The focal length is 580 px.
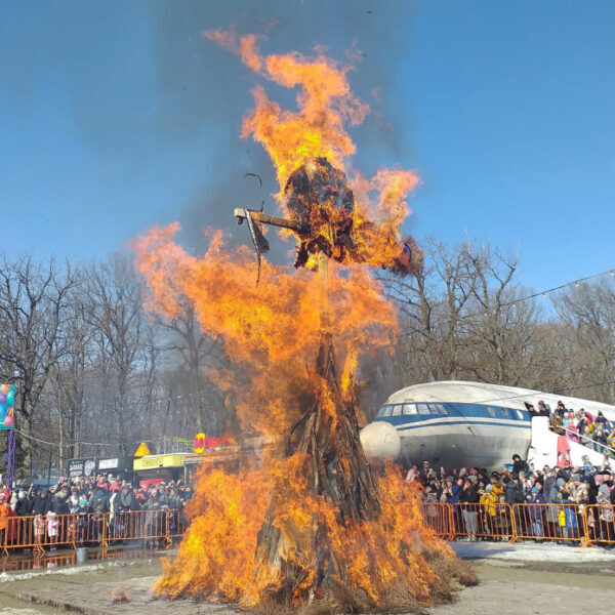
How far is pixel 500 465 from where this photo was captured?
24391 mm

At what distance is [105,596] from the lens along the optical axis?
990 cm

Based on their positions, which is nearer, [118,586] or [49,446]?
[118,586]

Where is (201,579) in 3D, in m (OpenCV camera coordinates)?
(-1.74, 4.46, 9.43)

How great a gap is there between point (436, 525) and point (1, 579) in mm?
11892

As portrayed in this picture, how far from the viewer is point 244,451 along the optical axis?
1072 cm

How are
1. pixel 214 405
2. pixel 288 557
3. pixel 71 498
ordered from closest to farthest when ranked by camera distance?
1. pixel 288 557
2. pixel 214 405
3. pixel 71 498

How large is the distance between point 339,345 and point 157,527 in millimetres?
12249

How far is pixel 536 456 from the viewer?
25000mm

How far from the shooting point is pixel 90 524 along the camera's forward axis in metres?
19.3

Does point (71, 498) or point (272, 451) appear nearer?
point (272, 451)

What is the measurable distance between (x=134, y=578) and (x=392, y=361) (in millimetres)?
14708

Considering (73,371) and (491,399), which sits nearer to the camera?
(491,399)

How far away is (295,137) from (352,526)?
6.70 meters

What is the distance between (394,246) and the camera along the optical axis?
10625mm

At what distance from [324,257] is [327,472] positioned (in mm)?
3656

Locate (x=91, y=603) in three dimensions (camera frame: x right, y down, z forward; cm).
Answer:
(-344, 472, 918)

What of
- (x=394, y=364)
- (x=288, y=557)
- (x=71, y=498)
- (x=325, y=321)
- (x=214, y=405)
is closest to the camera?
(x=288, y=557)

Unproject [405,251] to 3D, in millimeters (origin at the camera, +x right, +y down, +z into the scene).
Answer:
(1843, -1052, 10836)

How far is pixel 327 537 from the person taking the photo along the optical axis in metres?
8.31

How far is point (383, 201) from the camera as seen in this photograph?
11062 mm

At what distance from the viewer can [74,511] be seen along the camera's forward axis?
20.8 metres

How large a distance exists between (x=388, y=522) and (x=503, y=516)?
30.2ft
